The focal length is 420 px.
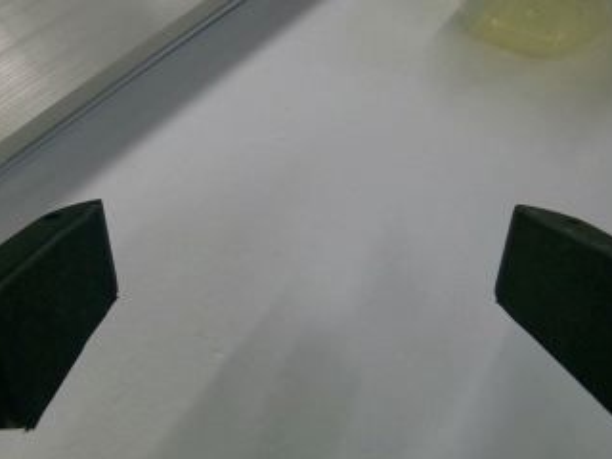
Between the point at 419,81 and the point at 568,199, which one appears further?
the point at 419,81

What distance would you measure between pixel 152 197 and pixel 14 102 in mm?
94

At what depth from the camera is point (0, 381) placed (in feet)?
0.194

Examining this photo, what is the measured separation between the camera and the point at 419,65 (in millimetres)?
220

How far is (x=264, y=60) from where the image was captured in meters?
0.229

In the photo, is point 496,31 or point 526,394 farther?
point 496,31

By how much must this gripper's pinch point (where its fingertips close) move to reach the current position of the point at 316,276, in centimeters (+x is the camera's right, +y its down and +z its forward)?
(0.2, 1.5, 4.3)

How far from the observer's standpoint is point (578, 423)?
126mm

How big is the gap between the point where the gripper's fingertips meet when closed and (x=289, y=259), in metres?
0.049

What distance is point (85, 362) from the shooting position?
0.459ft

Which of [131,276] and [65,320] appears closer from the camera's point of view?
[65,320]

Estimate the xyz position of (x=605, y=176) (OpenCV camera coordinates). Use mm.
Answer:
(121, -21, 176)

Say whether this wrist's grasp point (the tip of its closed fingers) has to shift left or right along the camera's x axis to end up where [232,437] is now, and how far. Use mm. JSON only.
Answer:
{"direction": "left", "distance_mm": 25}

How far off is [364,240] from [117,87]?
0.519 ft

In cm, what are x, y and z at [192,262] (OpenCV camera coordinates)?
(-4.5, 1.3, 16.0)

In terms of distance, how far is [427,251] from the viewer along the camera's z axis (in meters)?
0.160

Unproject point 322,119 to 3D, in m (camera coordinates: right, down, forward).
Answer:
(0.007, -0.053, 0.201)

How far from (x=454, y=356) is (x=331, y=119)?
0.119 metres

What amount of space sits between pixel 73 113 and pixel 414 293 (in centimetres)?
18.5

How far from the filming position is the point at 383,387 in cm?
13.3

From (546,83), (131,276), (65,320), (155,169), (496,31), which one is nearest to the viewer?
(65,320)

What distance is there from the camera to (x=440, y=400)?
13.0cm

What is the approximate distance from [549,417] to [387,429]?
1.88 inches

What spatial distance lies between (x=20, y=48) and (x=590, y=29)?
0.312 meters

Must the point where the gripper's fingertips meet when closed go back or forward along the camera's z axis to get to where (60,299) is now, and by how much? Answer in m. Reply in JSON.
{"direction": "back", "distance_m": 0.040}

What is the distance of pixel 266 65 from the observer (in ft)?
0.741

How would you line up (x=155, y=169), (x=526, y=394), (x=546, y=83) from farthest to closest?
(x=546, y=83) > (x=155, y=169) > (x=526, y=394)
